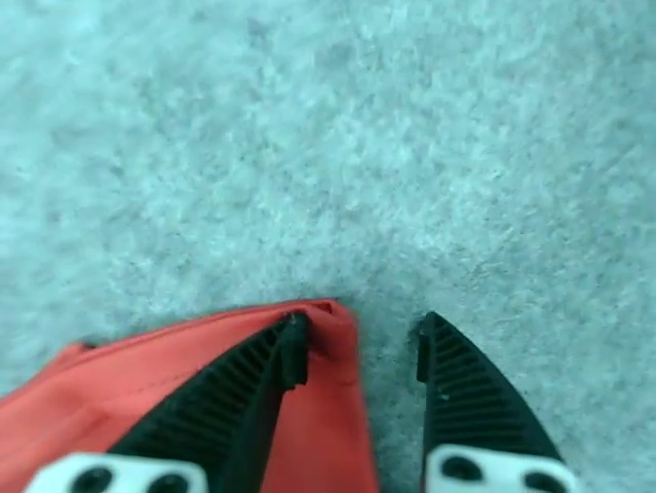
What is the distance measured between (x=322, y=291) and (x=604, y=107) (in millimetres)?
85

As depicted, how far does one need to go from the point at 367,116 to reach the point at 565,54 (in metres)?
0.048

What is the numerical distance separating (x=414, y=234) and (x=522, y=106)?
0.041 m

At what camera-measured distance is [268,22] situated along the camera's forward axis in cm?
10.2

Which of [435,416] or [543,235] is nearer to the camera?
[435,416]

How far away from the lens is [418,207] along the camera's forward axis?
0.405 feet

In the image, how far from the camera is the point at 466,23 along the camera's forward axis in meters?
0.106

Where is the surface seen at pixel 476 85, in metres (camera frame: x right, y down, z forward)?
(0.035, -0.038, 0.112)

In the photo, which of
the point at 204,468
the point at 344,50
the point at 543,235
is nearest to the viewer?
the point at 204,468

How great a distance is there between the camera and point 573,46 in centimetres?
11.0

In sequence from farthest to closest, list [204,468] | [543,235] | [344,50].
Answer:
[543,235]
[344,50]
[204,468]

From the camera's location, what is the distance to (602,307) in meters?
0.136

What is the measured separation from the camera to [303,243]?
0.124 metres

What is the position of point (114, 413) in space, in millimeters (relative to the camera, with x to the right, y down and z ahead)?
(-57, 45, 125)

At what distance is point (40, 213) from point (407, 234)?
0.093 meters

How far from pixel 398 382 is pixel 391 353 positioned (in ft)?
0.036

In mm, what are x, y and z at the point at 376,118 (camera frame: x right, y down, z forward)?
(12, -31, 113)

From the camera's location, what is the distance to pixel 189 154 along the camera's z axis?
4.40 inches

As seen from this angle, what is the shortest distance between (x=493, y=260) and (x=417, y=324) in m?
0.028

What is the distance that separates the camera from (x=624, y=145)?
12.0 centimetres

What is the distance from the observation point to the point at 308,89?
4.28 inches

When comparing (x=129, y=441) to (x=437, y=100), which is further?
(x=437, y=100)

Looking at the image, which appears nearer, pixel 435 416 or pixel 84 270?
pixel 435 416
